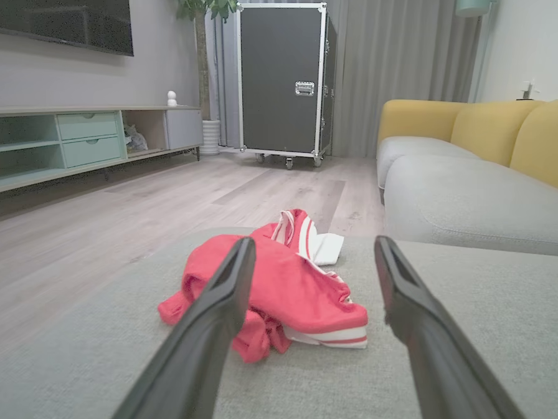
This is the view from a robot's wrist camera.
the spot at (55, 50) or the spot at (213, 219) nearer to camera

spot at (213, 219)

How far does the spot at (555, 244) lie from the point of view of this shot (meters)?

0.56

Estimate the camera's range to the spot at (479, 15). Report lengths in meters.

2.62

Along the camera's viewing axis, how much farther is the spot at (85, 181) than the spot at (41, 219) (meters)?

0.66

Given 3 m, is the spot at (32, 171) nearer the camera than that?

Yes.

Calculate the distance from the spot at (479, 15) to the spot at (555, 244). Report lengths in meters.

3.04

